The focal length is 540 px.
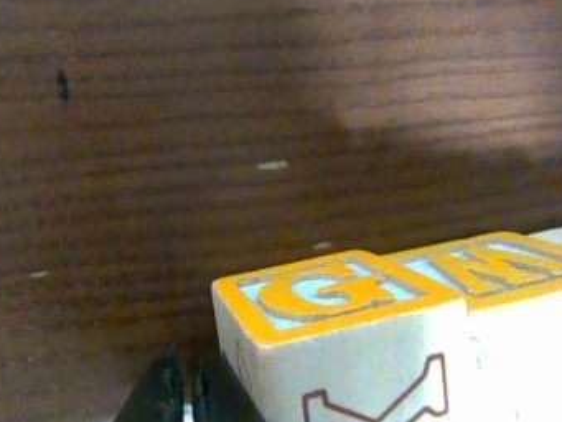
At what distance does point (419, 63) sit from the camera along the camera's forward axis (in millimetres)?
102

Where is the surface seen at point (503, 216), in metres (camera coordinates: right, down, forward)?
(0.043, 0.001, 0.114)

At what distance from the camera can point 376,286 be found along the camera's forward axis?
0.278 feet

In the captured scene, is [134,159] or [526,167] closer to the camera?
[134,159]

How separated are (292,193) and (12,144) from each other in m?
0.049

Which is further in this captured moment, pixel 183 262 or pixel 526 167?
pixel 526 167

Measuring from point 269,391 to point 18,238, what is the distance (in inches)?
1.85

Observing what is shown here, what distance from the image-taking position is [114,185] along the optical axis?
0.087 metres

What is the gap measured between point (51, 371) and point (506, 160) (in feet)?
0.309

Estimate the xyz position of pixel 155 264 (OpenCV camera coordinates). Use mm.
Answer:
(-22, 9, 91)

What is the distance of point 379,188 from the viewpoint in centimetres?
10.4

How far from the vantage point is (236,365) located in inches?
3.27

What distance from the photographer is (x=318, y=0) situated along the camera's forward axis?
94 millimetres

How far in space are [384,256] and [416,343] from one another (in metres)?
0.030

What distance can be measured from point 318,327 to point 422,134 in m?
0.048

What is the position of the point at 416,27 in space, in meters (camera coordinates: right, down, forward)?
(0.024, -0.033, 0.101)

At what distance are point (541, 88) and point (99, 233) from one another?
89 mm

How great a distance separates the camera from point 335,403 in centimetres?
7.3

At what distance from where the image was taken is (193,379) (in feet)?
0.309

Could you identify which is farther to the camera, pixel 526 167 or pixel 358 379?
pixel 526 167

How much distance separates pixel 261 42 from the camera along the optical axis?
0.092 meters
